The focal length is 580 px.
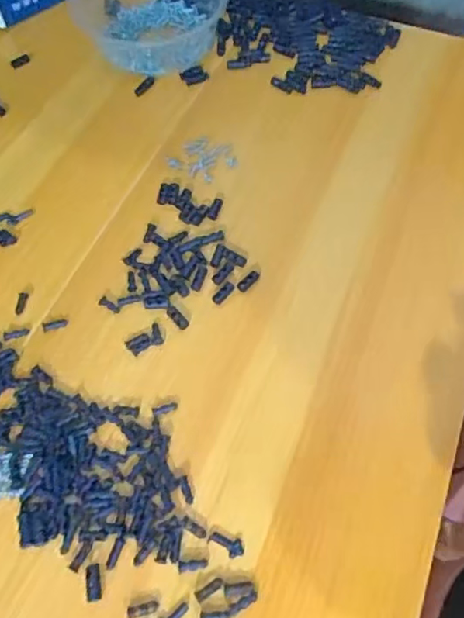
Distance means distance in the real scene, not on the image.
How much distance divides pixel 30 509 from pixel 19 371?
0.295 feet

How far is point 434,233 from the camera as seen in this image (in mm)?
482

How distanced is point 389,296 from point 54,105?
13.31 inches

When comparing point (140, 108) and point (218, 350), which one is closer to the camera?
point (218, 350)

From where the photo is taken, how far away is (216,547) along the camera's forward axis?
357mm

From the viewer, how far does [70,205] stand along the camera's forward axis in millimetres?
484

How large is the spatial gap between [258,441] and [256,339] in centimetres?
7.1

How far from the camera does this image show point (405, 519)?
36.6 centimetres

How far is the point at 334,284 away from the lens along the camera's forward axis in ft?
1.473

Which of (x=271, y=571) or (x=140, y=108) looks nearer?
(x=271, y=571)

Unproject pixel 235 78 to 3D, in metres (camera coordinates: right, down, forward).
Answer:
(0.004, -0.218, 0.531)

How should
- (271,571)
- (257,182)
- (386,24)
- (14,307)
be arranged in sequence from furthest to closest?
(386,24)
(257,182)
(14,307)
(271,571)

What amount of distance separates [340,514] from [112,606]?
139 mm

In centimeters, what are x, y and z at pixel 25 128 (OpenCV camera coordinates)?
(-18.1, -16.2, 51.9)

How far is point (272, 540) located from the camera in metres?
0.360

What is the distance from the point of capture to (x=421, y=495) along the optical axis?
14.70 inches

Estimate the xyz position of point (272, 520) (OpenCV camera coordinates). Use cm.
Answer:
(2.6, 12.5, 36.6)

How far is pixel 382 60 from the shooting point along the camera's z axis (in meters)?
0.552

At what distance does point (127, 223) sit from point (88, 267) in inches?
1.81

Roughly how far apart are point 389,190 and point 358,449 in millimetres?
235

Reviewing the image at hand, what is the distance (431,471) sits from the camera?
0.380 meters

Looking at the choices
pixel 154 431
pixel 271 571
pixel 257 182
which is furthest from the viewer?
pixel 257 182

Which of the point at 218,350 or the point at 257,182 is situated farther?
the point at 257,182
